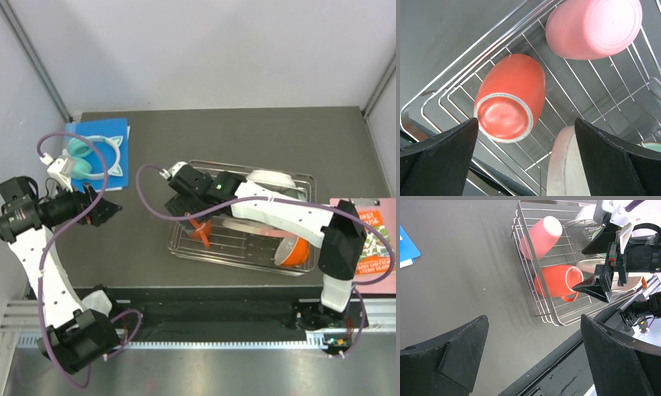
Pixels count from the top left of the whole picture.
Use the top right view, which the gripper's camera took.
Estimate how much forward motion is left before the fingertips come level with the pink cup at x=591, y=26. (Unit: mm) about 49 millimetres
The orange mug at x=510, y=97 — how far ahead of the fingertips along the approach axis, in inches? about 0.5 inches
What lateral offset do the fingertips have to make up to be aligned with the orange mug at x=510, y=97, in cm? left: 1.4 centimetres
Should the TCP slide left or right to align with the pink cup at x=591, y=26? right
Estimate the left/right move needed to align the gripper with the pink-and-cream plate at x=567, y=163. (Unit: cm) right: 4.6 centimetres
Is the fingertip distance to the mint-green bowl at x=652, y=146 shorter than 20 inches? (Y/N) Y
